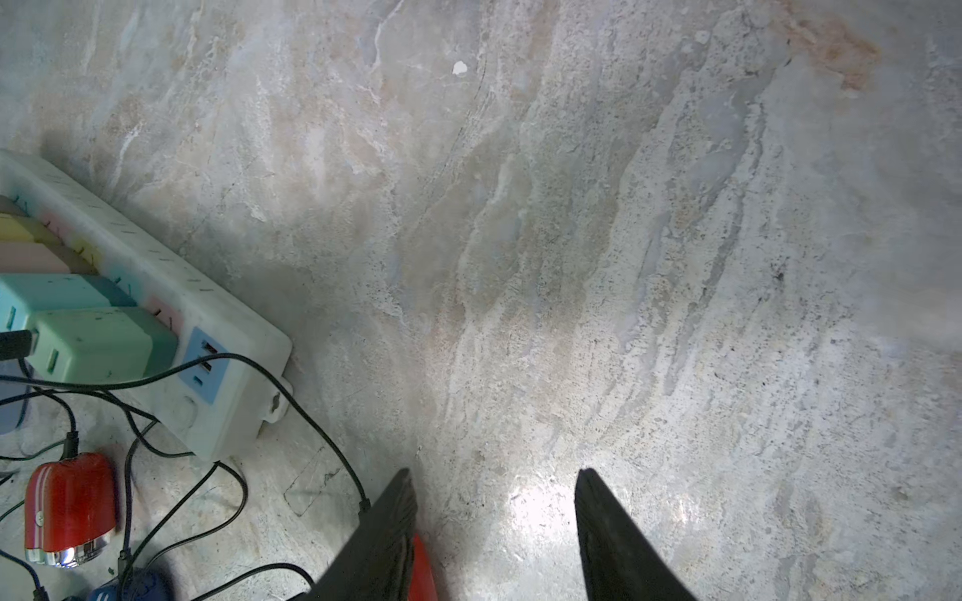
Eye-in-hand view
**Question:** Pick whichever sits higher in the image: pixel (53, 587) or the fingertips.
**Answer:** The fingertips.

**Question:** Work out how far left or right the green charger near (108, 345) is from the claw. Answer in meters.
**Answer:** Left: 0.205 meters.

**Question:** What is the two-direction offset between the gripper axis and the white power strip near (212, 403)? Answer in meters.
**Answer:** Left: 0.168 meters and down: 0.056 meters.

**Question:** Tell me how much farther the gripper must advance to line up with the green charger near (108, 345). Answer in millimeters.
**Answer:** Approx. 86 millimeters.

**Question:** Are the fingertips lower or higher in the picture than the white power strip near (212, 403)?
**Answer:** Lower.

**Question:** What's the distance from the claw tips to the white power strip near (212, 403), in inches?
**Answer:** Approx. 7.8 inches.

